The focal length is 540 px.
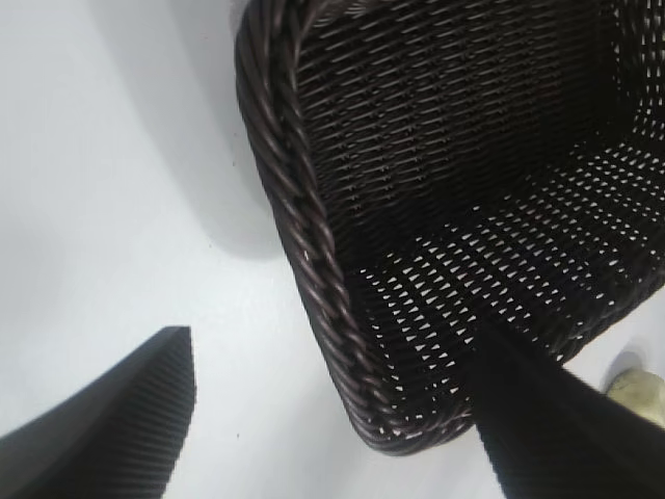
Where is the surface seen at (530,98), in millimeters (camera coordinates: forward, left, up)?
(309, -110, 79)

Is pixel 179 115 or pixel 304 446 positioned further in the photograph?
pixel 304 446

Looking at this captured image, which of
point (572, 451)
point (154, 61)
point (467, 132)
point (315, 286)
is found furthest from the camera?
point (467, 132)

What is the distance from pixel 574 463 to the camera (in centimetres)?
8.5

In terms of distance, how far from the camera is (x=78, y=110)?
0.21 m

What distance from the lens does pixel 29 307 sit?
0.753 ft

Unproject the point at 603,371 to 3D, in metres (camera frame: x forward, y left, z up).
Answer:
(0.473, -0.231, -0.119)

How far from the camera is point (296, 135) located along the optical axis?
5.67 inches

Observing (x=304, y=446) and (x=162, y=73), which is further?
(x=304, y=446)

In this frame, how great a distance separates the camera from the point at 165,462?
0.10 metres

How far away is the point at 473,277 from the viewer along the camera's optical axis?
0.922ft

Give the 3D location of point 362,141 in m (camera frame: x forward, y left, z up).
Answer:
(0.269, -0.012, 0.047)

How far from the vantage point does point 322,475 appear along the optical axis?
1.129 feet

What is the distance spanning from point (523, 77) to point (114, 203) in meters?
0.22

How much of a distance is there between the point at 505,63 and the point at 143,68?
187 millimetres

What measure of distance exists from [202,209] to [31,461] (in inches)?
7.49

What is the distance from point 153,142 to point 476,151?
17.2 centimetres

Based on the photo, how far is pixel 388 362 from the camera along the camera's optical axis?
24.0 centimetres

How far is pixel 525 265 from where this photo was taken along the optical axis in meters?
0.28

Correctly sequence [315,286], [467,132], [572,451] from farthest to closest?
[467,132], [315,286], [572,451]

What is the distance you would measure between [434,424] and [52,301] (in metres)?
0.17

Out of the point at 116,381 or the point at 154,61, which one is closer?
the point at 116,381

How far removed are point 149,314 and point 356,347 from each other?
12.1cm
